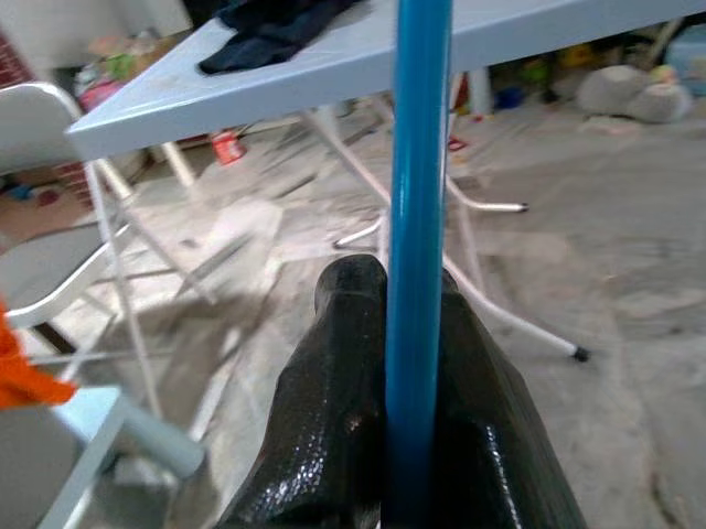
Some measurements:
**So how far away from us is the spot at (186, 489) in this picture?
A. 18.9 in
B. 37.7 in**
B

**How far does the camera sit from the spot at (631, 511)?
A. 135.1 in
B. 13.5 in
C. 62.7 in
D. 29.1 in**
D

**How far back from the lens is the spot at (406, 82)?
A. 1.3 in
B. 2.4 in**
B

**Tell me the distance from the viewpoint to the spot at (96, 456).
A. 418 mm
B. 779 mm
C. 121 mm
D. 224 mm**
B

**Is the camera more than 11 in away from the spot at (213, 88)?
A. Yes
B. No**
A

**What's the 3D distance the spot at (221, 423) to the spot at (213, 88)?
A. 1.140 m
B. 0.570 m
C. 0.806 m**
C

